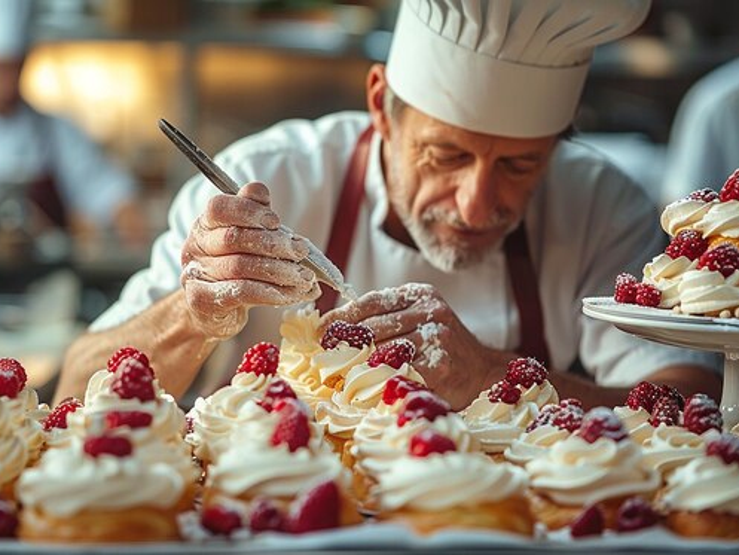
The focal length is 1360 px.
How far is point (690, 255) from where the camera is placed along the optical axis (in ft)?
8.10

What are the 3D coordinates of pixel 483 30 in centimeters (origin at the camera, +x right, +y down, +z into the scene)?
(25, -54, 299)

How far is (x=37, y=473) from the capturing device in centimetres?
185

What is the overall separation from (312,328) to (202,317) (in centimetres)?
24

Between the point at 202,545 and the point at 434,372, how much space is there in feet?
3.38

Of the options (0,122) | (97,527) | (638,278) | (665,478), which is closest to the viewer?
(97,527)

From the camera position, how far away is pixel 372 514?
2.05 m

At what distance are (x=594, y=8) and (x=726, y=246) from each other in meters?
0.74

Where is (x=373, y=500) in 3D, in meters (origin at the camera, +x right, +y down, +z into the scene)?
(0.01, 0.33, 2.03)

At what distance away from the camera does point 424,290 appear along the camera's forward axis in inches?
113

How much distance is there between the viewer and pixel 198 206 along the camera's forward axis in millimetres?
3154

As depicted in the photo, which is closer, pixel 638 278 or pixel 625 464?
pixel 625 464

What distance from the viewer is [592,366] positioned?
3.37 m

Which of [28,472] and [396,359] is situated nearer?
[28,472]

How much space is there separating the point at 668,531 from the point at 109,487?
2.58ft

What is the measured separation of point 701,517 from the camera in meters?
1.96

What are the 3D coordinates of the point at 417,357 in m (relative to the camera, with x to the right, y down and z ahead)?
(0.10, 0.16, 2.77)

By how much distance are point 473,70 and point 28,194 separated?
13.7ft

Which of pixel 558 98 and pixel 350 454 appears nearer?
pixel 350 454

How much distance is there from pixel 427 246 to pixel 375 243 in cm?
20

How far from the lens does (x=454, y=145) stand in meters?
3.01

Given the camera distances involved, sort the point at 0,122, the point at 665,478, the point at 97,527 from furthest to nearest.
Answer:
the point at 0,122, the point at 665,478, the point at 97,527

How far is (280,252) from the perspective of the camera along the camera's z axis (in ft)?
8.25
